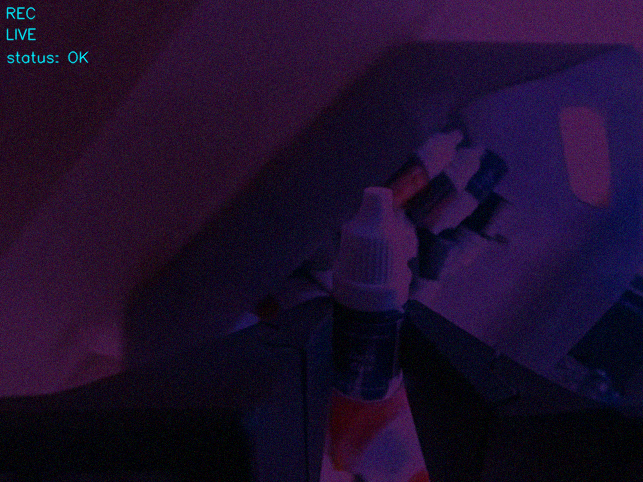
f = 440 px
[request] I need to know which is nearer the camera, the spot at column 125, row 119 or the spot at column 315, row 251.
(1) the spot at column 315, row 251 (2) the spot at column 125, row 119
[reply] 2
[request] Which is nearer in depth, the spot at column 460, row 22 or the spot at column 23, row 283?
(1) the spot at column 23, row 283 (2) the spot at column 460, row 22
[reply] 1
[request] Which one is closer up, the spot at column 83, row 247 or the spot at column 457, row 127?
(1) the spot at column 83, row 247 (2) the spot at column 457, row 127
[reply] 1
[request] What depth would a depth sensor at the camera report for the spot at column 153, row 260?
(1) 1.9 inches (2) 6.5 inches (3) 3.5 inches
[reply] 2
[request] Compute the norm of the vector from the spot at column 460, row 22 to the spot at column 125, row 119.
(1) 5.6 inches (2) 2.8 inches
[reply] 1
